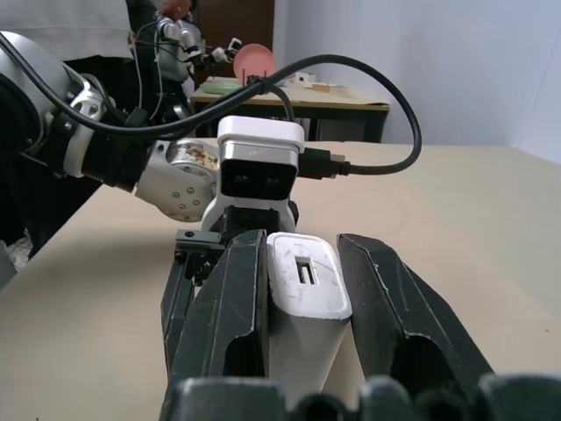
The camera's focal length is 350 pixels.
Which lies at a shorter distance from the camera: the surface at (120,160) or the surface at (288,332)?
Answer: the surface at (288,332)
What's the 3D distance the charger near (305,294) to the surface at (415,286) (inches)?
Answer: 1.2 in
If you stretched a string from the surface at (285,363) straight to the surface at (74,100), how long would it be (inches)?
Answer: 9.3 in
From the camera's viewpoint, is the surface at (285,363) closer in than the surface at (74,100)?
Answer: yes
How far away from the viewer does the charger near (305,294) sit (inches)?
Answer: 3.6 in
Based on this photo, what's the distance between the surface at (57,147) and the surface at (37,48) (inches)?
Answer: 2.6 in
